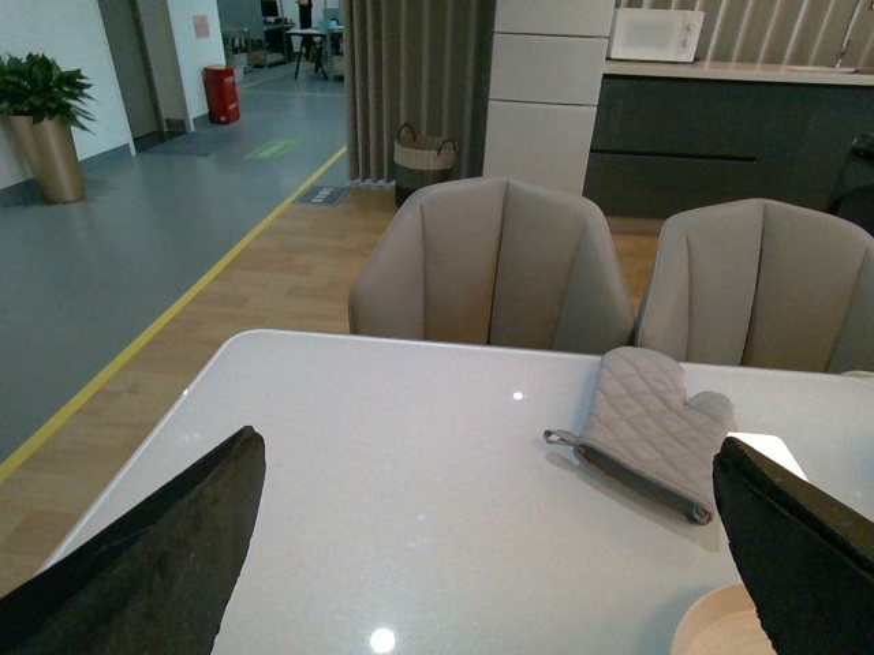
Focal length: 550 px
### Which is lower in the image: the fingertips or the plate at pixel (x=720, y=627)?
the plate at pixel (x=720, y=627)

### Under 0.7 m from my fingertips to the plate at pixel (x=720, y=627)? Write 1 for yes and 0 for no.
1

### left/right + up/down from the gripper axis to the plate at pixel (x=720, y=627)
right by 0.211 m, down by 0.336 m

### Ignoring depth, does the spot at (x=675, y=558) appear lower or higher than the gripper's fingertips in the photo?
lower

